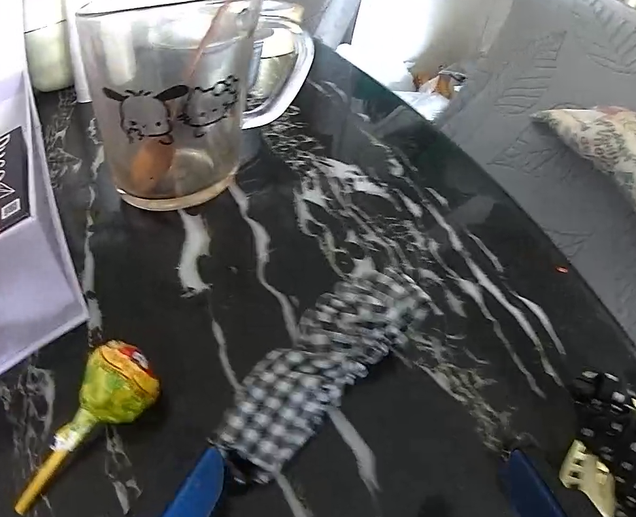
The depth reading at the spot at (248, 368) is 0.147 metres.
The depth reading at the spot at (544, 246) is 0.225 metres.
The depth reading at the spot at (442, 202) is 0.236 metres.
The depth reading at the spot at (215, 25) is 0.136 metres.
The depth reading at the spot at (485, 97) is 0.432 metres.
